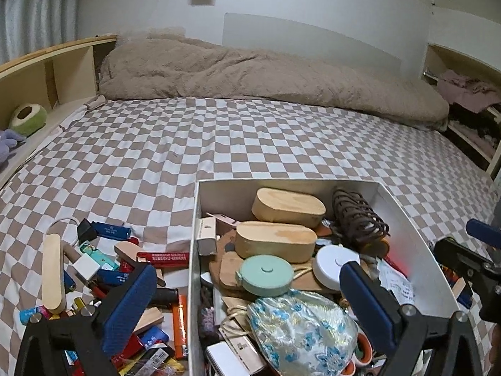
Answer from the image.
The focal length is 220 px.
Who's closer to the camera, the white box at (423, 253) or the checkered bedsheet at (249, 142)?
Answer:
Should be the white box.
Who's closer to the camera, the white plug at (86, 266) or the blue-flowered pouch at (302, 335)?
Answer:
Should be the blue-flowered pouch.
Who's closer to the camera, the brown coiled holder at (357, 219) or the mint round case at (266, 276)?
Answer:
Should be the mint round case.
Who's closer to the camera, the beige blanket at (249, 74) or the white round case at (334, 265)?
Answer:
Should be the white round case.
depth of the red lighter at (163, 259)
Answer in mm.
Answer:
The depth is 269 millimeters.
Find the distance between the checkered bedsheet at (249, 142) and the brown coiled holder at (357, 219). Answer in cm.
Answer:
Roughly 40.1 centimeters.
